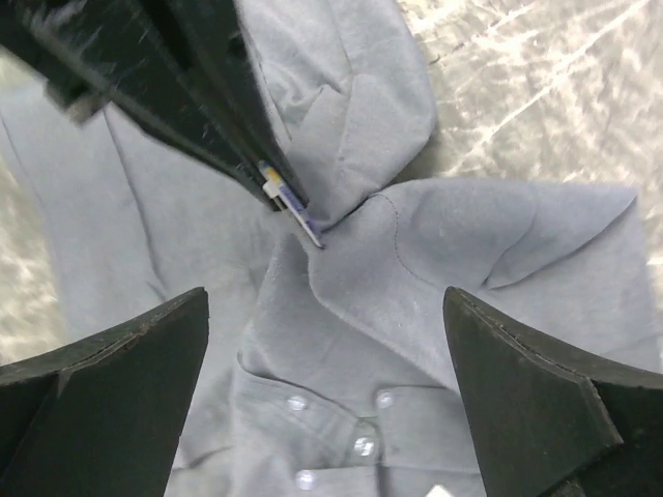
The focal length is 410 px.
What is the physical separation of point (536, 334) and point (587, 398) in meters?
0.036

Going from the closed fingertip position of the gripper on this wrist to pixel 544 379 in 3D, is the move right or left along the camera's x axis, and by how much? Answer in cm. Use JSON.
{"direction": "right", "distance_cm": 4.4}

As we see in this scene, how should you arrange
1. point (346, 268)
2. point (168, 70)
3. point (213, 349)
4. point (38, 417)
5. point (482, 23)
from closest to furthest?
point (38, 417) → point (168, 70) → point (346, 268) → point (213, 349) → point (482, 23)

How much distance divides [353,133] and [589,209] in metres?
0.159

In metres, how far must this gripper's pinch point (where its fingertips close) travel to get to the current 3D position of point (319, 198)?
0.078

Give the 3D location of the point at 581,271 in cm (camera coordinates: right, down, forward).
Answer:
(17.1, 1.8, 28.5)

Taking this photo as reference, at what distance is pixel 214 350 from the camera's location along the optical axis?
1.010ft

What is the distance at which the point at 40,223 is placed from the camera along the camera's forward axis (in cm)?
36.7

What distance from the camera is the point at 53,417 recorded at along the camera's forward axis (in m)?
0.069

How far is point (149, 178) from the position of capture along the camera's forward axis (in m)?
0.352

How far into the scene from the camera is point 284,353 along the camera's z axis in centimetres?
26.5

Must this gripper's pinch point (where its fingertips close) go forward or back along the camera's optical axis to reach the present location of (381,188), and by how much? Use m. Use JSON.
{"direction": "forward", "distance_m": 0.087}

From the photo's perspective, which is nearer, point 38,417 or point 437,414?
point 38,417

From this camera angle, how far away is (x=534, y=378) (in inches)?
3.15

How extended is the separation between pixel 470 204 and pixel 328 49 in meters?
0.191

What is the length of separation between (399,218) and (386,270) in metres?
0.031

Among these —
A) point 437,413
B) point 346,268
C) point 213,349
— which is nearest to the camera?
point 346,268

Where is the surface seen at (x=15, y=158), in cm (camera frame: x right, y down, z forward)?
(-30.8, -8.3, 38.3)

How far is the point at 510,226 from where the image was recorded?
0.802 ft

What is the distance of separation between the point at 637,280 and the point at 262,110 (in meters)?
0.277

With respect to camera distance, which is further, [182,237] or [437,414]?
[182,237]

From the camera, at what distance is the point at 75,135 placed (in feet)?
1.215

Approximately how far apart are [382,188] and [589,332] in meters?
0.178

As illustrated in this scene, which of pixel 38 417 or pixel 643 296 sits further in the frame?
pixel 643 296

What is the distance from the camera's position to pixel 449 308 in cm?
14.3

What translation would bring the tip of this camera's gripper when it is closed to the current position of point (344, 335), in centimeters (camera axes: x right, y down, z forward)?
(0.9, 4.2, 12.4)

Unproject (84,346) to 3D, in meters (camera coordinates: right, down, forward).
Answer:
(-0.058, 0.023, 0.092)
